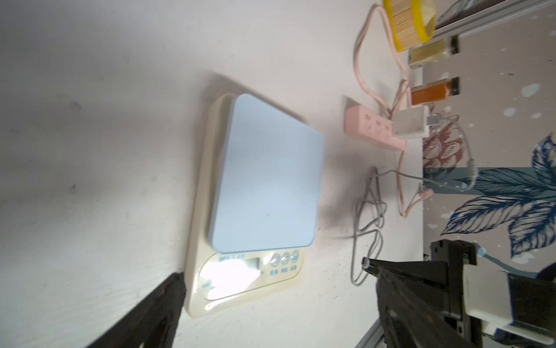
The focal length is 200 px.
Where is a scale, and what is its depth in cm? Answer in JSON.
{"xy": [253, 224], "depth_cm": 17.1}
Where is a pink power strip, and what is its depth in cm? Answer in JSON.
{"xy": [367, 126], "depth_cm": 33.1}
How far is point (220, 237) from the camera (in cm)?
15.0
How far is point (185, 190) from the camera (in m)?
0.165
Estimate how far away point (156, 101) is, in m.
0.151
